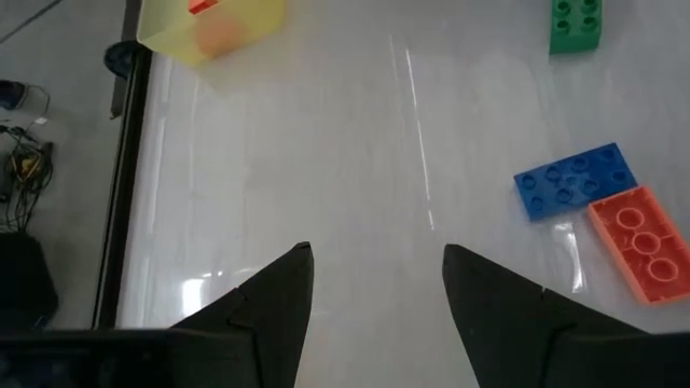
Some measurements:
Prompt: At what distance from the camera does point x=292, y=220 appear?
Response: Approx. 34.5cm.

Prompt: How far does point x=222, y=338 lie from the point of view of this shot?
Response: Approx. 4.7cm.

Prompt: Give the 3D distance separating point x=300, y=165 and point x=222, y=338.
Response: Approx. 31.6cm.

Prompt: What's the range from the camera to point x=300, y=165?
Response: Approx. 35.7cm.

